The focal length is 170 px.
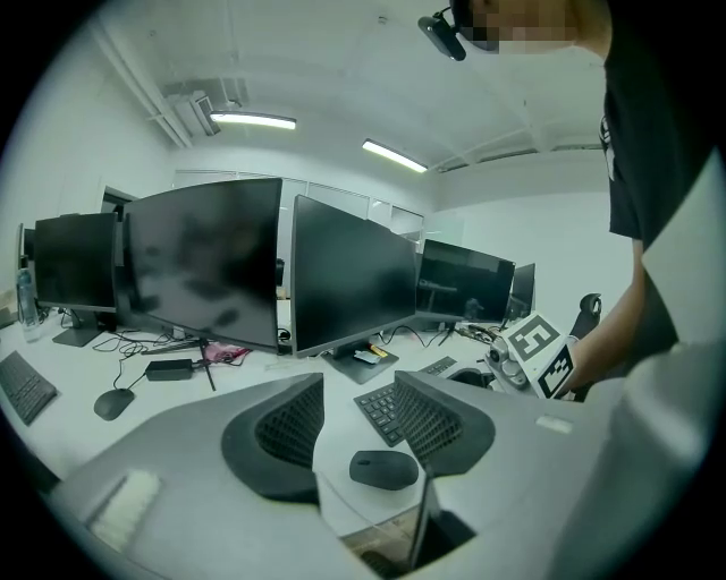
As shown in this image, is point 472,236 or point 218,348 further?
point 472,236

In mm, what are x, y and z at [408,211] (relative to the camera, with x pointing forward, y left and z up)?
(3552, -1016, 1733)

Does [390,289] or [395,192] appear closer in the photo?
[390,289]

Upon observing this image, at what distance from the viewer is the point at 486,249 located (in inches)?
105.22

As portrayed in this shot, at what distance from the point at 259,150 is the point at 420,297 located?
11.456 ft

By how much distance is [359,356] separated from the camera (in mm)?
550

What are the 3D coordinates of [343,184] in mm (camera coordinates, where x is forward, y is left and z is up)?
(2884, 374, 1957)

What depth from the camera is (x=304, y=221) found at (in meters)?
0.314

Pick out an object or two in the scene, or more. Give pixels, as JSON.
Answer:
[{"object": "mouse", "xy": [383, 470]}]

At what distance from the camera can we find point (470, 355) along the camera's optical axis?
655mm

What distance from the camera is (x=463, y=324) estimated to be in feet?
3.319

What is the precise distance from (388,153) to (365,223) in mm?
2692

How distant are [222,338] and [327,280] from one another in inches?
11.85

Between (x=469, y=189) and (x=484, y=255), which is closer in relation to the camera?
(x=484, y=255)

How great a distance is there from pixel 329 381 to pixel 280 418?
0.416 meters

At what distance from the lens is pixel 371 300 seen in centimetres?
48.5

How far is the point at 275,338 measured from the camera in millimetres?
346

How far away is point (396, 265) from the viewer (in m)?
0.588
